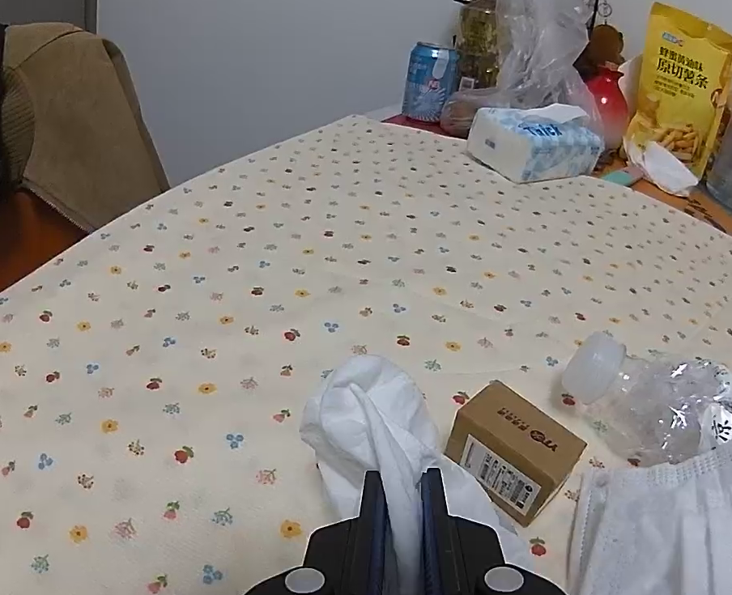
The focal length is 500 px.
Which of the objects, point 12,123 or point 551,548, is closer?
point 551,548

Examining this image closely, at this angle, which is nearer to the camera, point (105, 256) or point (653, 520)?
point (653, 520)

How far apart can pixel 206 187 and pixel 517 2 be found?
0.532 metres

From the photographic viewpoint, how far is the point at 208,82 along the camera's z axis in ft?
4.178

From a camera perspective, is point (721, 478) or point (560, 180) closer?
point (721, 478)

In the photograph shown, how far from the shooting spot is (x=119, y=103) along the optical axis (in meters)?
0.474

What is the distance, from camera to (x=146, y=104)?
1412 mm

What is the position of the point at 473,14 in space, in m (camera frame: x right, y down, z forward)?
(0.160, -0.456, 0.689)

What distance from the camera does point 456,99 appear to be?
2.077 ft

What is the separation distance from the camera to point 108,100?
46.3 cm

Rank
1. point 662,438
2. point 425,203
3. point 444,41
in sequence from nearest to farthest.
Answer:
point 662,438, point 425,203, point 444,41

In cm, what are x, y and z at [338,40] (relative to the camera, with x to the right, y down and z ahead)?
(-7.1, -60.7, 106.5)

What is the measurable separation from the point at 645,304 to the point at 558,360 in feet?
0.402

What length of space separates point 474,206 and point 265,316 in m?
0.236

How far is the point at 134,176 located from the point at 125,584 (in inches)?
17.53

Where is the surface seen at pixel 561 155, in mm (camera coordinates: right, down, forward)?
(208, -160, 498)

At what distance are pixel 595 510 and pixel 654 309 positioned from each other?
0.206 metres

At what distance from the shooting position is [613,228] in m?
0.438

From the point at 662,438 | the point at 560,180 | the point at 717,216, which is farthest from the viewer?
the point at 717,216

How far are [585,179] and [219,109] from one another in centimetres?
108.6

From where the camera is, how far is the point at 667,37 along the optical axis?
60.9cm

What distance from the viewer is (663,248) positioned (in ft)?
1.390

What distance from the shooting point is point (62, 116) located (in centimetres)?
44.2
